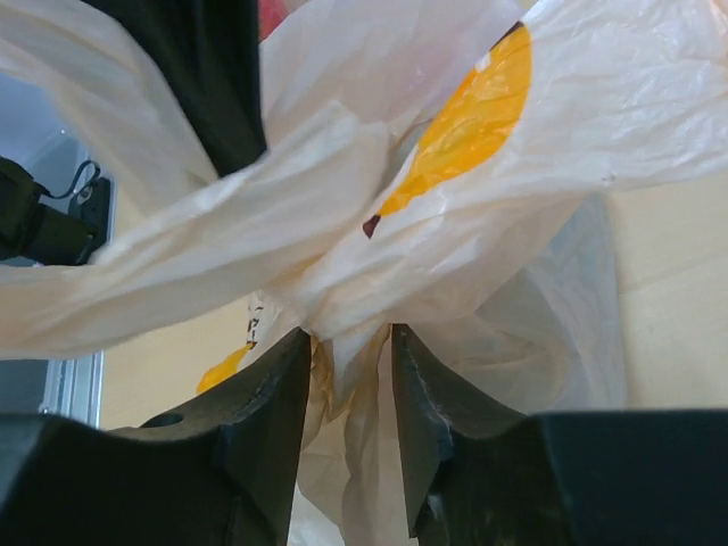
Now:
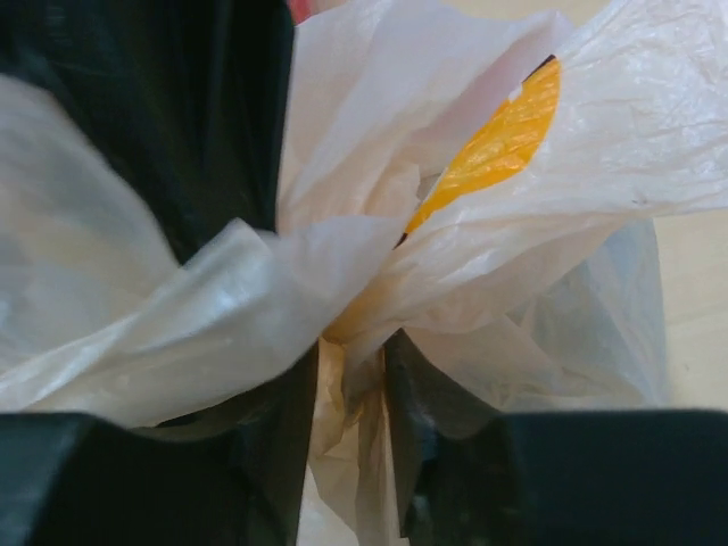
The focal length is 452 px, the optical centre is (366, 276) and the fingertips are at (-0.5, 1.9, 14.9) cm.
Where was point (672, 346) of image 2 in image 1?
[628, 314]
